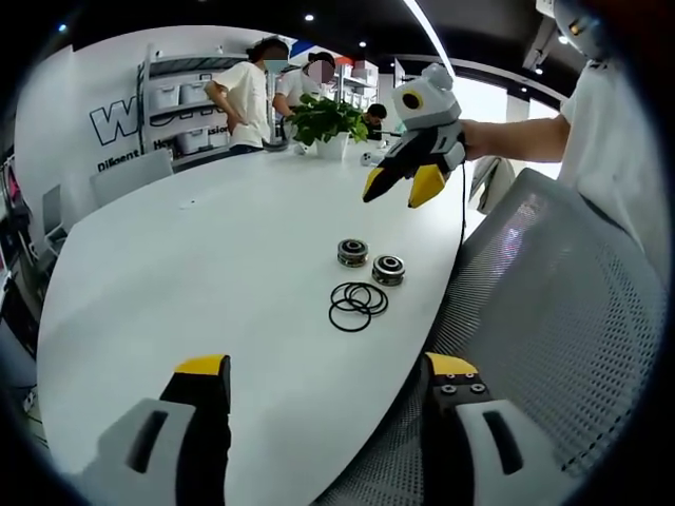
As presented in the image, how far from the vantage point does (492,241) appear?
28.5cm

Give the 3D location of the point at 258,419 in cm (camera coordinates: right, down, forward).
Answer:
(-5.7, 12.4, 13.0)

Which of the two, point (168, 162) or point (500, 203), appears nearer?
point (500, 203)

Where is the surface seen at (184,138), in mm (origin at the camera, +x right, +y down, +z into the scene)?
(-1561, -1240, 1700)

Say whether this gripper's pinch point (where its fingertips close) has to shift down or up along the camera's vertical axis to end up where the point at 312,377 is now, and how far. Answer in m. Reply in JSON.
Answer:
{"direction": "down", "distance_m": 0.042}

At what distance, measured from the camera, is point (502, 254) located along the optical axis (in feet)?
0.80

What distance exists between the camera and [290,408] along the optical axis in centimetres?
14.1

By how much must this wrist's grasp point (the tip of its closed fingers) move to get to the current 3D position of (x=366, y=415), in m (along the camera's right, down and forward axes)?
(0.022, 0.064, 0.023)

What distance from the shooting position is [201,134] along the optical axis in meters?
1.81

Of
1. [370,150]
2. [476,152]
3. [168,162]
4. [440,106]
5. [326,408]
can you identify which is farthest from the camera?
[370,150]

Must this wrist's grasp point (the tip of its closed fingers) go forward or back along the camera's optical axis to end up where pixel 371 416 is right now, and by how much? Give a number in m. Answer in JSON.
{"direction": "forward", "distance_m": 0.022}

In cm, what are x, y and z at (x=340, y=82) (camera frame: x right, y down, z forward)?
(11.5, -284.6, 281.9)

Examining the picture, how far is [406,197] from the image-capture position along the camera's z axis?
0.54 m

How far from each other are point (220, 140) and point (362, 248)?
9.199 ft

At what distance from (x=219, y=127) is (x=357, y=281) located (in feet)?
9.80

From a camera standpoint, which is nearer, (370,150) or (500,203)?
(500,203)

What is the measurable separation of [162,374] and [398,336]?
0.23 metres

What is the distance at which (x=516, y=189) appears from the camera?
0.838ft

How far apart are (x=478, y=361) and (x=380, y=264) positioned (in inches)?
6.45

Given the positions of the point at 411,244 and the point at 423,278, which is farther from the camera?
the point at 411,244

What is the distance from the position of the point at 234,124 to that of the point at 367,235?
126.9cm

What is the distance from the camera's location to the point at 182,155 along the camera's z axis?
1795mm

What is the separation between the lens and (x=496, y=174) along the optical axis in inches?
27.92

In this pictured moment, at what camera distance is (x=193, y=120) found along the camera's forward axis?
191.3 centimetres

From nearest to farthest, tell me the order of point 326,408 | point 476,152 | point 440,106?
point 326,408
point 440,106
point 476,152

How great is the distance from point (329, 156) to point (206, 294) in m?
0.85

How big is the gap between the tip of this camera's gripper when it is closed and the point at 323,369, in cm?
7.0
